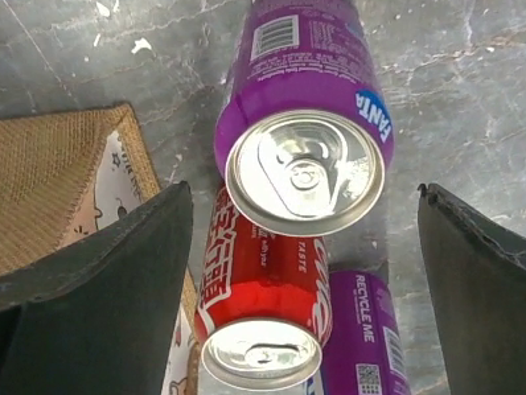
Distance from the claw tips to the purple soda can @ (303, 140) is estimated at 0.025 m.
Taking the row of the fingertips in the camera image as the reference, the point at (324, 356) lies below it.
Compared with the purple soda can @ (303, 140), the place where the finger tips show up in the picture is lower.
